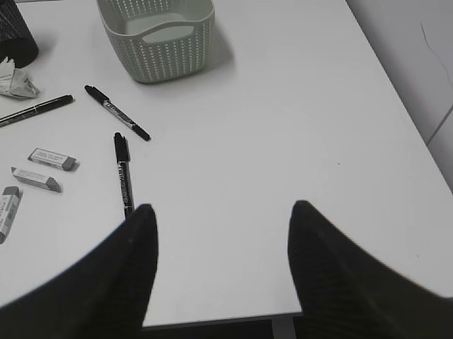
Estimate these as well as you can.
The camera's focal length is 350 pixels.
the way the eraser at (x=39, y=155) has to move sideways to be horizontally centred in the shot: right.
Vertical direction in the photo, the basket at (x=161, y=38) to the eraser: down.
Horizontal move in the image needed to bring the eraser to the basket at (x=161, y=38): right.
